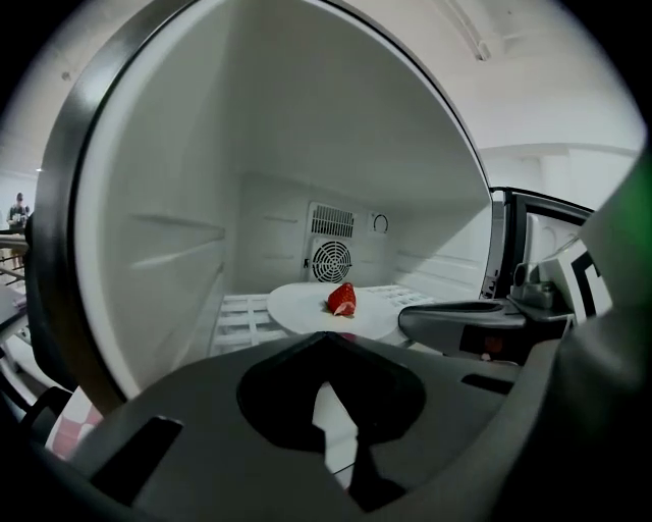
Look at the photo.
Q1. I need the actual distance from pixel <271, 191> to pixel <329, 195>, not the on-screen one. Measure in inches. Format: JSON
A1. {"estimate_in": 4}

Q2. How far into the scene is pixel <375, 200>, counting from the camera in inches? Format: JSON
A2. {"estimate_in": 11}

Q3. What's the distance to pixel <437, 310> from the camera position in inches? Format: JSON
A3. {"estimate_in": 5}

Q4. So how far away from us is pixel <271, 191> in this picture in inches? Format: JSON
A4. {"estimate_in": 8}

